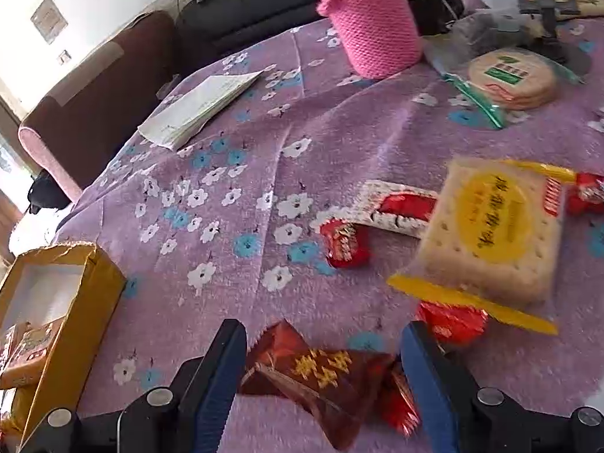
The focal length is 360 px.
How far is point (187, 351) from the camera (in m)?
0.217
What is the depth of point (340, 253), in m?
0.199
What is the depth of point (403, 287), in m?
0.162
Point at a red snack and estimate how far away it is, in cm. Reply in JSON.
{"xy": [347, 242], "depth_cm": 19.9}
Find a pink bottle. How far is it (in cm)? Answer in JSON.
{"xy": [364, 0], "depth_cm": 26.8}
